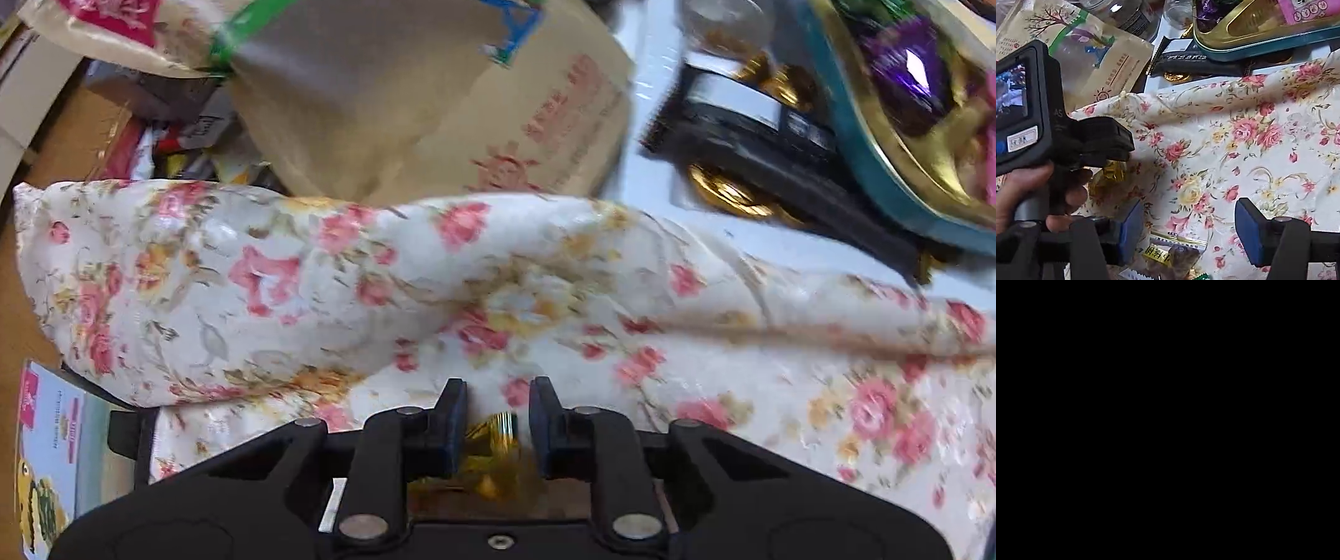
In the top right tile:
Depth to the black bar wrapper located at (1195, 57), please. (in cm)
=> Around 36.0 cm.
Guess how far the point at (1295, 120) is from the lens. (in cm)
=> Around 29.9 cm.
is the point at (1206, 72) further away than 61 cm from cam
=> No.
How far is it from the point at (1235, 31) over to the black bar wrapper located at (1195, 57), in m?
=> Around 0.064 m.
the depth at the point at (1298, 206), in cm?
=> Around 26.1 cm.
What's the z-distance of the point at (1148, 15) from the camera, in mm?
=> Around 453 mm.
